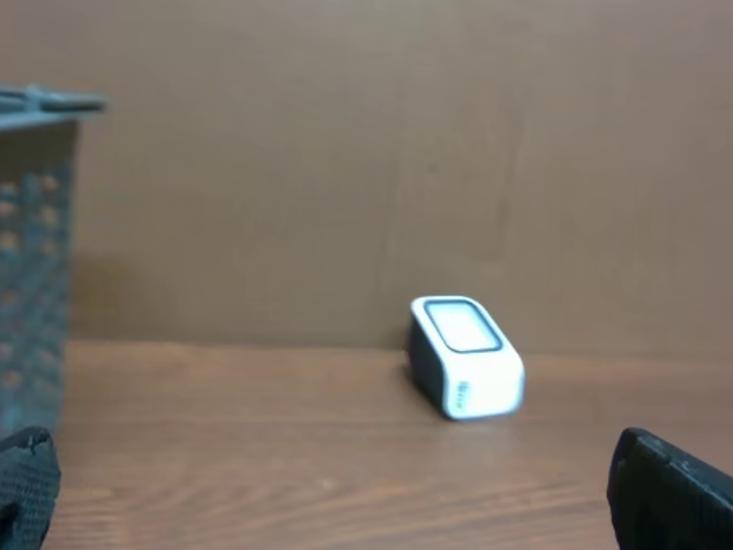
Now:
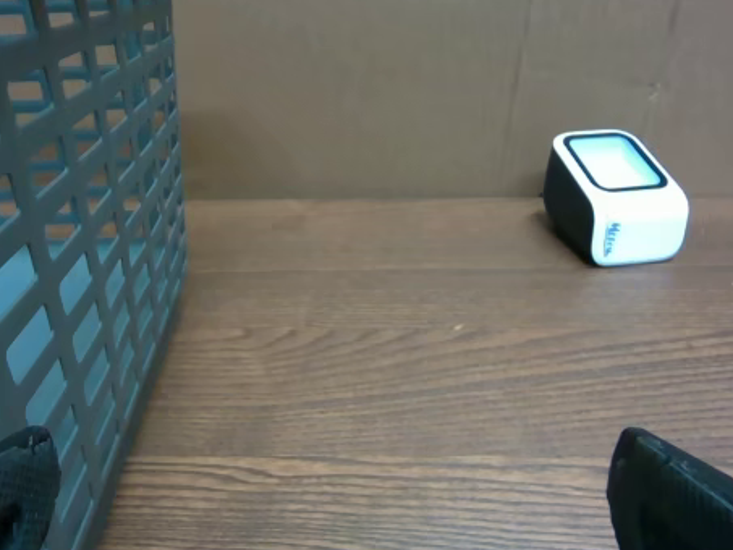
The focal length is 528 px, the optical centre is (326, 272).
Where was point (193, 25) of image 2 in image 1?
[92, 177]
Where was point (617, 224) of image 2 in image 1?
[465, 382]
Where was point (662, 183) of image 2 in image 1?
[500, 347]
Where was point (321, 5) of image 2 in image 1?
[215, 173]
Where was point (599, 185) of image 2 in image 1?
[450, 347]
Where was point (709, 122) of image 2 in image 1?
[536, 292]
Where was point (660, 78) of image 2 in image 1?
[497, 255]
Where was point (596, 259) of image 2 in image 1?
[449, 413]
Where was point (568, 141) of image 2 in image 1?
[426, 305]
